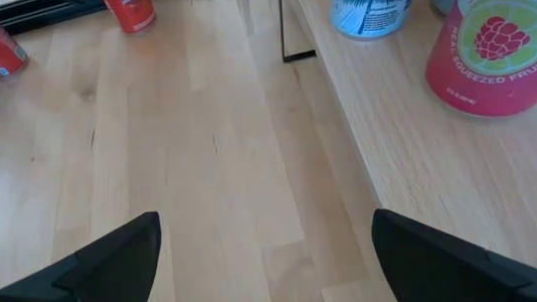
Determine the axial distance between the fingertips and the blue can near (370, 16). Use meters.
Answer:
0.153 meters
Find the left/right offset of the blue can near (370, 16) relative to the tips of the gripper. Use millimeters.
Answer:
Right by 83 millimeters
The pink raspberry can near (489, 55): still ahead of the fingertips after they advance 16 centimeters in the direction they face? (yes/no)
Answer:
No
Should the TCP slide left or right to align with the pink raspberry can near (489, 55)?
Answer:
Right
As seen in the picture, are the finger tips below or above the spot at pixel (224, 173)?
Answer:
Below
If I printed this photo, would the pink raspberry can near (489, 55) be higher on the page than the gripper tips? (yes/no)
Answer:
Yes
